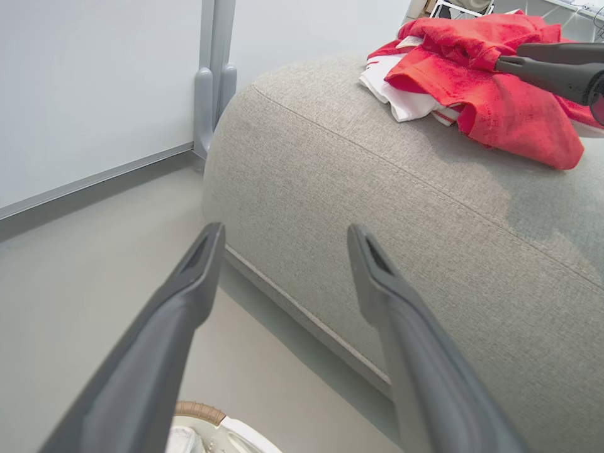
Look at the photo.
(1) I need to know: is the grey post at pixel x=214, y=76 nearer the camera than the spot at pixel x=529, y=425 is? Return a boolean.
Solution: False
